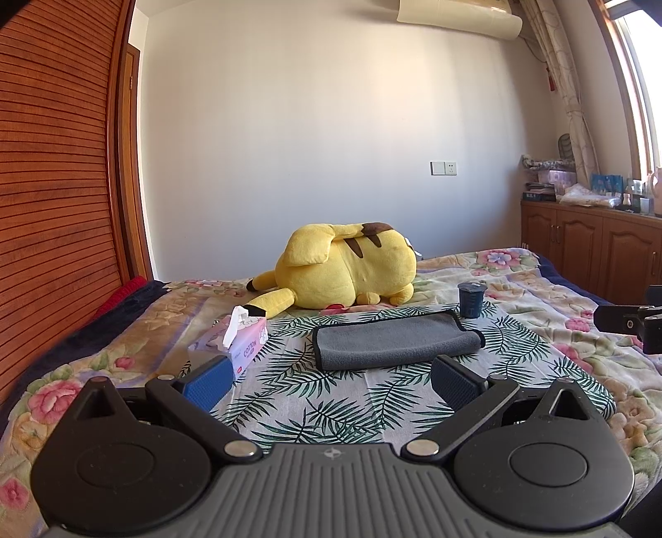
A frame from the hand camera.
By my estimate, the spot at (x=406, y=43) is one hundred forty-six centimetres from the camera.
By my estimate, the spot at (x=511, y=275) is ninety-three centimetres from the camera.
By my estimate, the spot at (x=569, y=332) is fifty-two centimetres from the camera.
By my estimate, the spot at (x=562, y=356) is forty-three centimetres from the camera.
